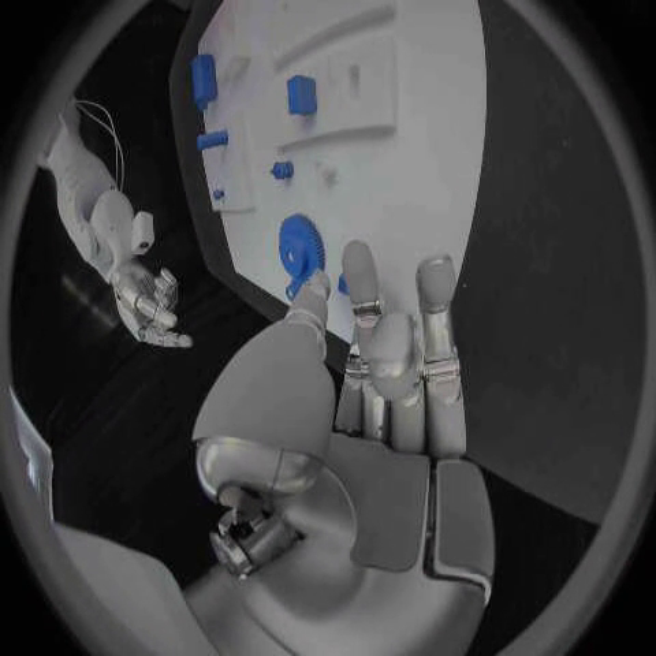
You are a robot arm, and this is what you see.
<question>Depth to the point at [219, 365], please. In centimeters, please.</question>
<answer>78.3 cm</answer>
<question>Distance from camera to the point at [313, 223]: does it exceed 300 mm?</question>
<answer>no</answer>
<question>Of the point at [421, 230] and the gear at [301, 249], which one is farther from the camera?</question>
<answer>the gear at [301, 249]</answer>
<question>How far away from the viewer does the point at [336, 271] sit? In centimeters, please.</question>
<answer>18.7 cm</answer>
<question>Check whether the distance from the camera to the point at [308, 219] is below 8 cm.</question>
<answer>no</answer>
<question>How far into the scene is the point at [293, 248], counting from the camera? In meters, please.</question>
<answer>0.193 m</answer>
